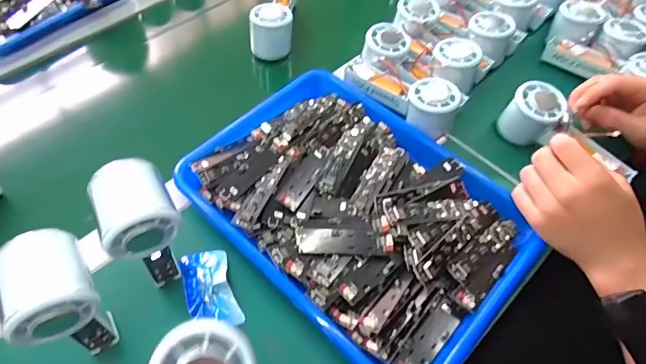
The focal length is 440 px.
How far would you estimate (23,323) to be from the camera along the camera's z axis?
0.27 meters

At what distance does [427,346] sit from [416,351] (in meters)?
0.01

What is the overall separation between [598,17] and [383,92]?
0.33 metres

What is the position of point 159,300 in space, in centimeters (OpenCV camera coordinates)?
(-16.0, 11.5, 42.5)

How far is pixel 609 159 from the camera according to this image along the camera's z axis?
0.53m

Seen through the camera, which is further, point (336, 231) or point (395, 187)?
point (395, 187)

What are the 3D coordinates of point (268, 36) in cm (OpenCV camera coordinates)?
(-7.6, -20.2, 59.8)

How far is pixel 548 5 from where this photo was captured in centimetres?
67.7

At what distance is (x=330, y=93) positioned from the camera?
572 millimetres

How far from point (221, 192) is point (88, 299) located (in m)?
0.18

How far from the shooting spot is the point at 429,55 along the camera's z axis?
0.58 metres

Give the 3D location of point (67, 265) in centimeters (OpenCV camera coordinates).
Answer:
(-17.6, 5.8, 29.3)

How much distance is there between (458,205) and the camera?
477 mm

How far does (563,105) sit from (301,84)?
30.7cm

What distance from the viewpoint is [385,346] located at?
39.5cm

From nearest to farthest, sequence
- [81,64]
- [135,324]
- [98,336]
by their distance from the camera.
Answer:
1. [98,336]
2. [135,324]
3. [81,64]

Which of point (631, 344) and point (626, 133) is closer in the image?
point (631, 344)

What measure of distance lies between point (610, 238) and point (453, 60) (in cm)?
25.9

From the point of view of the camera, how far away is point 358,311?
1.348 ft

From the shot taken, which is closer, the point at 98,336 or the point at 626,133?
the point at 98,336

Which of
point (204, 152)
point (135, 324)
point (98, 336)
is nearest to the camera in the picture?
point (98, 336)

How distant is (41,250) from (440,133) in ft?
1.41

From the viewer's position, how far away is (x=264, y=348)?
409mm
